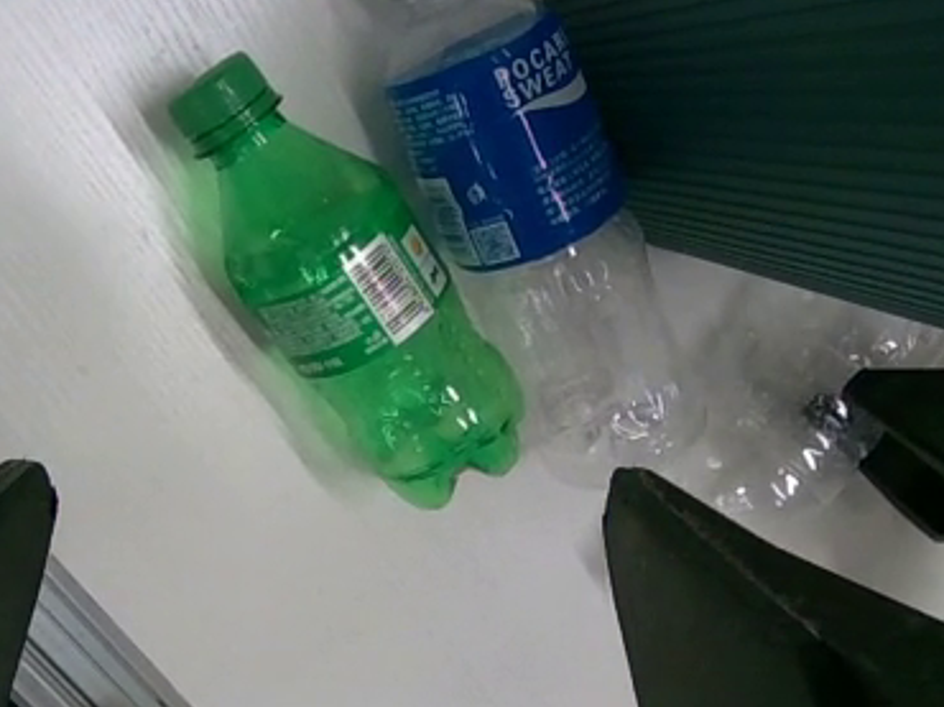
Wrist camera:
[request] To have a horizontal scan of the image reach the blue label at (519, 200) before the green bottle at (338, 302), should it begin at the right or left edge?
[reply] right
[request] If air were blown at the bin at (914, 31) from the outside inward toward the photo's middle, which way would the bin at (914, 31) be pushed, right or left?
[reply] left
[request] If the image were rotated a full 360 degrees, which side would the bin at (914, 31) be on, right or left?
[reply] right
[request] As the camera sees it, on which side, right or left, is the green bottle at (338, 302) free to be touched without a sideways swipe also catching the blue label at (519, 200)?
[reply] left
